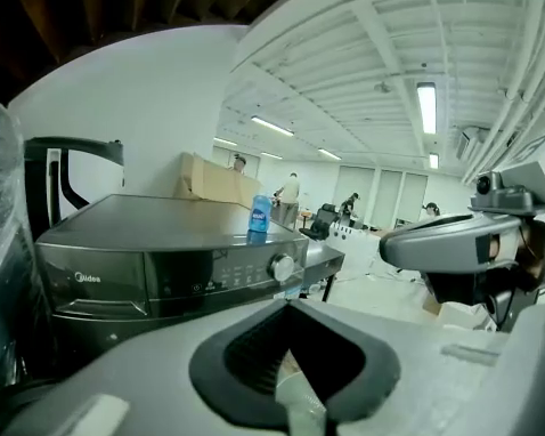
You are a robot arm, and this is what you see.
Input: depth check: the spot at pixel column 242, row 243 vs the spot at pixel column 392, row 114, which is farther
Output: the spot at pixel column 392, row 114
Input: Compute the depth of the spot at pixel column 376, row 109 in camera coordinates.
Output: 2.01 m
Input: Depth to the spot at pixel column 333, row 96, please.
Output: 2.11 m
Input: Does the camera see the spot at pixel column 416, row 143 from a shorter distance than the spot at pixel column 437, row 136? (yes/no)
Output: no
